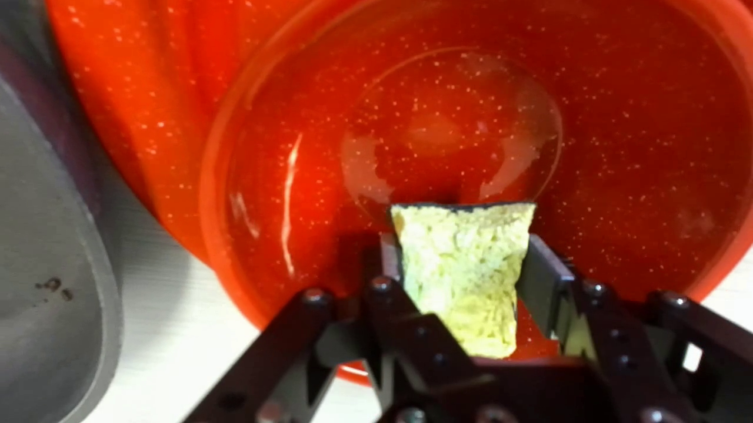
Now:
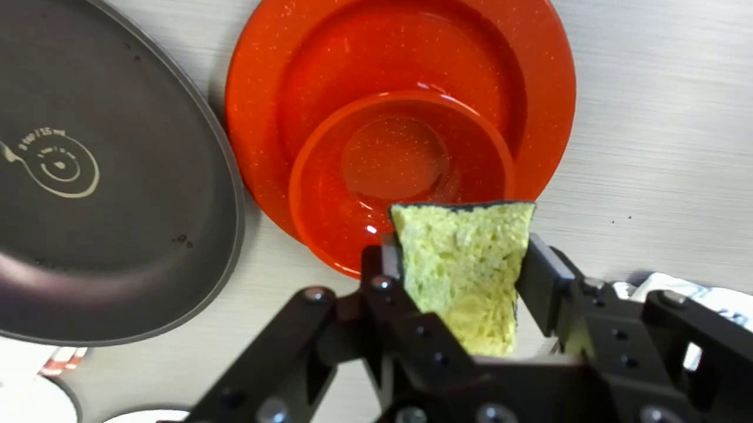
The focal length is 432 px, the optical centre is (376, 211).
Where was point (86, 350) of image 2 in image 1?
out of view
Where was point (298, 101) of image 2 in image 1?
[236, 13]
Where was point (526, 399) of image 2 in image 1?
on the gripper
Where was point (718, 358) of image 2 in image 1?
on the gripper
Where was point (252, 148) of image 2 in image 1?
[137, 119]
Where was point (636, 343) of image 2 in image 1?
on the gripper
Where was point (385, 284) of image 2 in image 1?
on the gripper
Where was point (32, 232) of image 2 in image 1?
out of view
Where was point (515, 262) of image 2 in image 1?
moved
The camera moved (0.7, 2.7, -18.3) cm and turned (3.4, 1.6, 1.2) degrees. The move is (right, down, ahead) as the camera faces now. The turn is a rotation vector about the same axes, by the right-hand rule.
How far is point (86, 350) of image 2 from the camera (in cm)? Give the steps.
Same point in image 1: out of view, so can't triangulate
Depth by eye ~ 47.1 cm
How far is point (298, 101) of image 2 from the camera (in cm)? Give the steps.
Same point in image 1: (236, 13)
Lens distortion: small
With the camera's turn undone = (236, 13) rotated by (-3.4, -1.6, -1.2) degrees = (222, 45)
Shift in x = 222 - 298 = -76 px
Pixels from centre = 222 - 376 = -154 px
Depth = (focal length * move right - pixels from centre * move ahead) / shift = (432 * 0.7 - (-154) * (-18.3)) / (-76) = (302.4 - 2818.2) / (-76) = -2515.8 / (-76) = 33.1 cm
